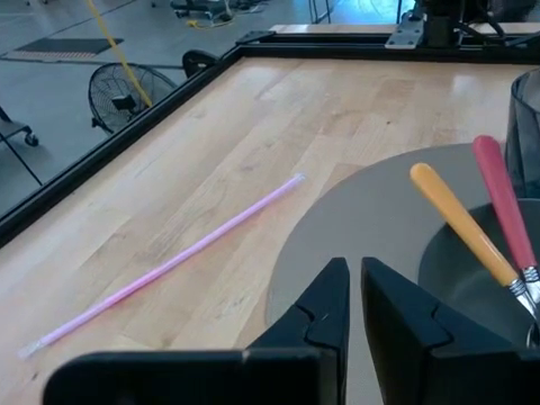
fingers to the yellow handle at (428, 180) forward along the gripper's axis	14.0 cm
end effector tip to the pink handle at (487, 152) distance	18.8 cm
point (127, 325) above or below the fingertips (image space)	below
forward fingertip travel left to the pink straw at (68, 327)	14.7 cm
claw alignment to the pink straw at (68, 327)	21.5 cm to the left; 13.9 cm down
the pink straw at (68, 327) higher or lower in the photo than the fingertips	lower
